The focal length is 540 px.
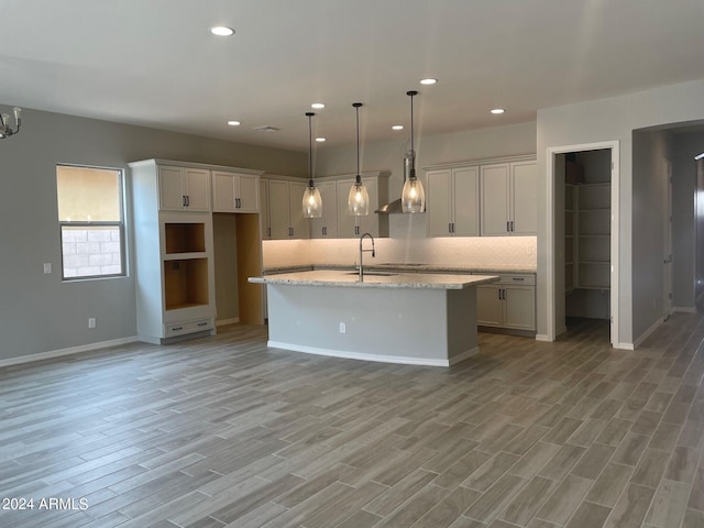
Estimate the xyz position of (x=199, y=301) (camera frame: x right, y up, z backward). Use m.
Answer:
(-2.17, -0.54, -7.71)

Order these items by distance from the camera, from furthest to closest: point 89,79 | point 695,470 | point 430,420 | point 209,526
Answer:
point 89,79, point 430,420, point 695,470, point 209,526

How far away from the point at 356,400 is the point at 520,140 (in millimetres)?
4757

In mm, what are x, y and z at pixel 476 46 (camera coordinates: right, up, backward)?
(991, 1724, -4301)

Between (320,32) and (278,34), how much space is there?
31cm

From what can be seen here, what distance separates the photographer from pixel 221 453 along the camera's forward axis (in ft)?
11.6

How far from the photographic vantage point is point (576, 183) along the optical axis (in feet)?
27.1

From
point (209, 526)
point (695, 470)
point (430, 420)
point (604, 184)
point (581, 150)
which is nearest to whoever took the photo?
point (209, 526)

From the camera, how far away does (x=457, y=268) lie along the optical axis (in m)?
7.54

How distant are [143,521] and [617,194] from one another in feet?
18.7

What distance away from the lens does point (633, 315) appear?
623 centimetres

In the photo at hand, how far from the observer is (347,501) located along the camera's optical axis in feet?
9.44

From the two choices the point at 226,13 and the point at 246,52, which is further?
the point at 246,52

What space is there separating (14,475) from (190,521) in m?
1.38

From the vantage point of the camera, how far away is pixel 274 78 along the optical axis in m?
5.12

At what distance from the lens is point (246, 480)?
314 centimetres

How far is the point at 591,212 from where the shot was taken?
8320 millimetres

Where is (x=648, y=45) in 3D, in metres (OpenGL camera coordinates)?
(2.39, 1.76, -4.36)

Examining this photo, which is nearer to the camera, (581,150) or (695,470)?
(695,470)

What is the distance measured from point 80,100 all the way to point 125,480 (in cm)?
436

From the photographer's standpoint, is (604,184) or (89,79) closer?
(89,79)

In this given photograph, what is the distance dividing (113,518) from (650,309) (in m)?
6.75

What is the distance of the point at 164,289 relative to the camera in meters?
7.25
